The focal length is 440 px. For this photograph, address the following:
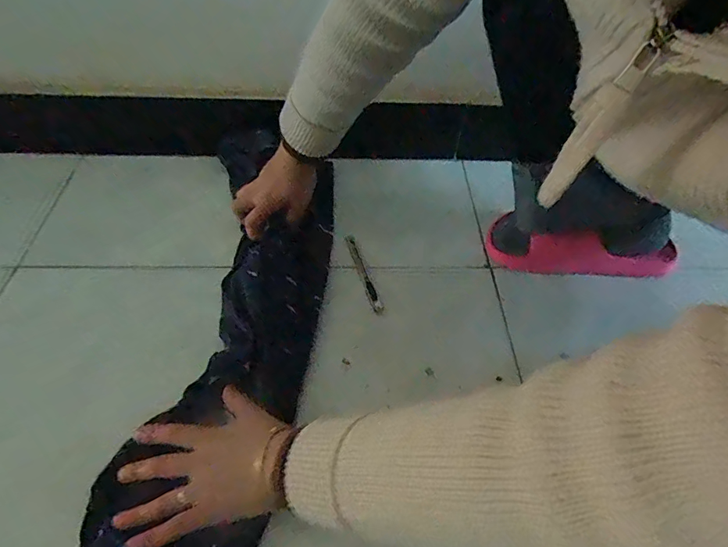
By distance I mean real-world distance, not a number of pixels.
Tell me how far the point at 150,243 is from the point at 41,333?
6.22 inches

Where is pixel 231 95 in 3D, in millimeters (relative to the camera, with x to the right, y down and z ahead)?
(-183, -245, 606)

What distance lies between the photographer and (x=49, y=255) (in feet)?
1.80

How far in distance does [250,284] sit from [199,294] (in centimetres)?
8.2

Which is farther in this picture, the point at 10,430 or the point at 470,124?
the point at 470,124

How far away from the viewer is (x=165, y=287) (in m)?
0.53

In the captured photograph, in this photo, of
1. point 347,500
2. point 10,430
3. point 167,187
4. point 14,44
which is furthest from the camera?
point 167,187

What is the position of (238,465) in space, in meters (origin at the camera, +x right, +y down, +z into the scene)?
(-0.105, 0.161, 0.368)

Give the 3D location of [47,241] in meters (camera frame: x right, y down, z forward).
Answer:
(-0.401, -0.041, 0.557)

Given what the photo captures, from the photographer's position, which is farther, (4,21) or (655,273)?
(655,273)

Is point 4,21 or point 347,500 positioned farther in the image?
point 4,21

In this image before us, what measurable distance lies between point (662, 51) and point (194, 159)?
2.055ft

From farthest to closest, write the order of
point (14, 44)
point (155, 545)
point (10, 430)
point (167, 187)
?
point (167, 187), point (14, 44), point (10, 430), point (155, 545)

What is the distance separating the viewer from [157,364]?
467 mm

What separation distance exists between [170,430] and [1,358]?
219mm

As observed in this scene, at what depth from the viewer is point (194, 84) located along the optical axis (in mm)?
543

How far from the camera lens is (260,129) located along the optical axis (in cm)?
65.1

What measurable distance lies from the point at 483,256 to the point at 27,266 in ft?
1.90

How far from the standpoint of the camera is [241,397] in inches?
16.39

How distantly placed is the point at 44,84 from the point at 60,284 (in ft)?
0.93

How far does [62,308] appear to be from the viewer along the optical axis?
19.94 inches

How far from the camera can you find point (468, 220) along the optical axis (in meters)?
0.62

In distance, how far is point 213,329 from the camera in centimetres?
49.5
